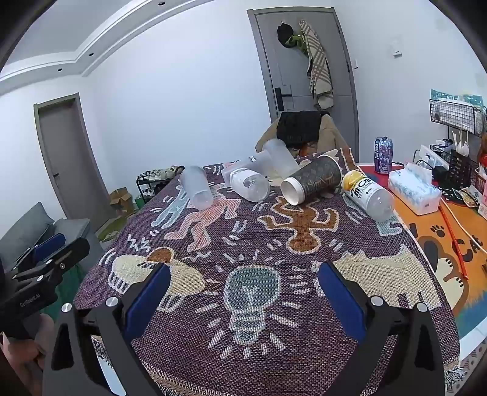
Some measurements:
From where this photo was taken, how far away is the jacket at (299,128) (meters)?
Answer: Estimated at 0.982 meters.
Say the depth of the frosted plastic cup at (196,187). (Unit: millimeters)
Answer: The camera is 476 millimeters from the frosted plastic cup at (196,187).
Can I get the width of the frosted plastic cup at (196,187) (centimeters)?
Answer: Roughly 6.6 centimeters.
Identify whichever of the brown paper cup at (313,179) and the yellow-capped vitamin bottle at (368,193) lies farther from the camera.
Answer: Farther: the brown paper cup
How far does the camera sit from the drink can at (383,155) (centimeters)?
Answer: It's roughly 43.7 centimeters from the lens.
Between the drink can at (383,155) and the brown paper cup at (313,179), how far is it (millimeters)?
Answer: About 302 millimeters.
